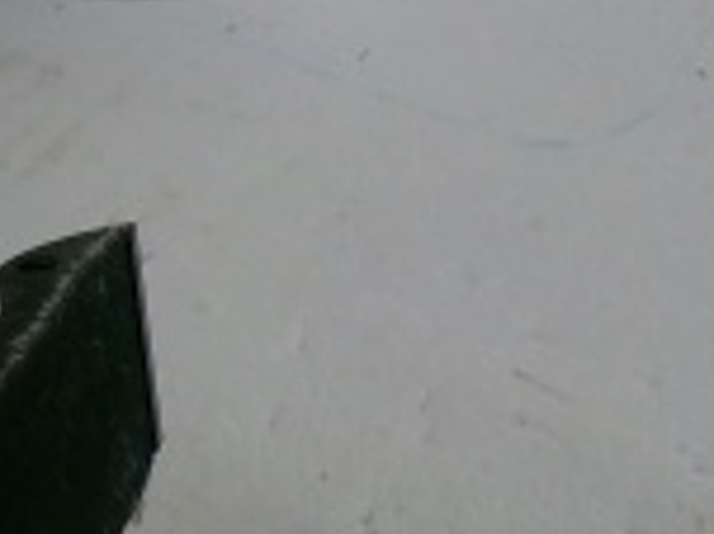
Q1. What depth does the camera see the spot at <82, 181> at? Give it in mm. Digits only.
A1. 243

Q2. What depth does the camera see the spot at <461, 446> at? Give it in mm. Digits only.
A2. 187

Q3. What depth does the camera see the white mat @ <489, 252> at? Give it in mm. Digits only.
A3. 222

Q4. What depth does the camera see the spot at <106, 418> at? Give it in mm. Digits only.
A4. 99

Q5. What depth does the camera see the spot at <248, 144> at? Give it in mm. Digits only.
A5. 251

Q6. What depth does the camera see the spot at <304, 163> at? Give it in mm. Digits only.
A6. 246

